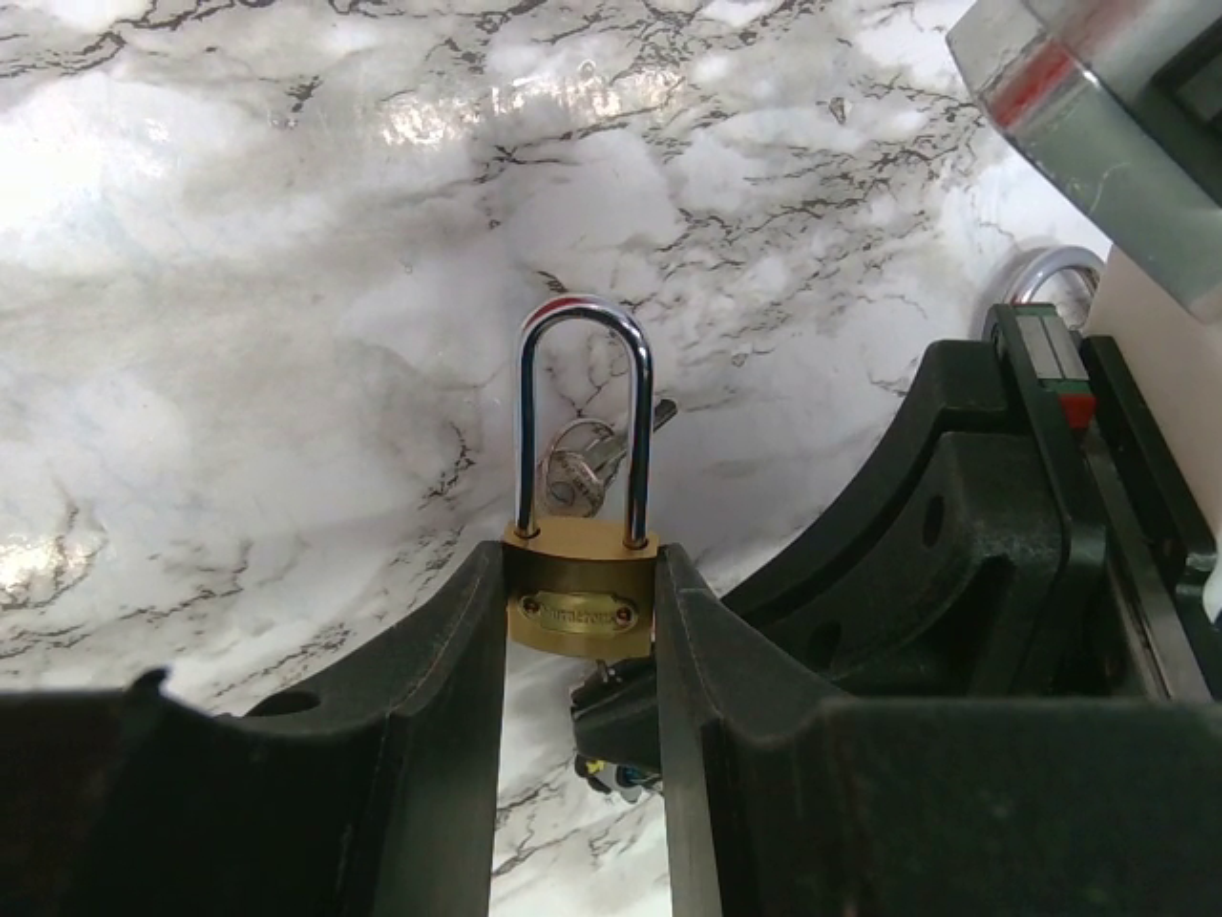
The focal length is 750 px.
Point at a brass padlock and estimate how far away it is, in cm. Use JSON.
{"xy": [579, 574], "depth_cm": 12.5}
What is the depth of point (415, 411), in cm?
17.0
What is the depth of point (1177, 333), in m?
0.10
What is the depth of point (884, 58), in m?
0.20
